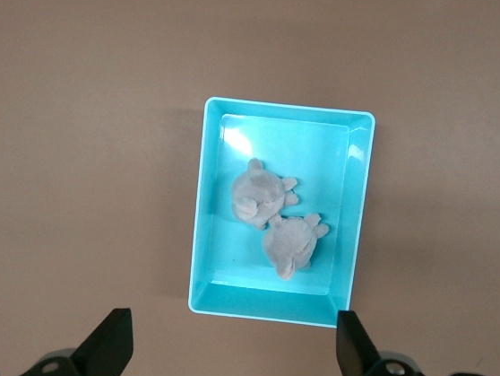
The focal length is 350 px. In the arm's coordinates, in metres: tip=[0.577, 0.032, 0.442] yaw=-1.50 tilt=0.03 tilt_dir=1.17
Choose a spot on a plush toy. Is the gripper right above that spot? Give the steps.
Plush toy: pixel (258, 190)
Spot straight below the gripper: (257, 220)
Gap right in the picture ≈ 0.003 m
Gap up in the picture ≈ 0.047 m
Picture right, in the arm's axes = (cos(yaw), sin(yaw)) = (cos(-1.50), sin(-1.50)) = (0.071, -0.997)
Picture up, in the arm's axes = (-sin(yaw), cos(yaw)) = (0.997, 0.071)
Move = gap right * picture right + gap up * picture up = 0.003 * (0.071, -0.997) + 0.047 * (0.997, 0.071) = (0.047, 0.000) m
New position = tip + move = (0.577, 0.032) + (0.047, 0.000) = (0.624, 0.032) m
Distance to move = sqrt(0.047^2 + 0.000^2) = 0.047 m
Lined up (within 0.02 m)? 0.047 >= 0.02, so no
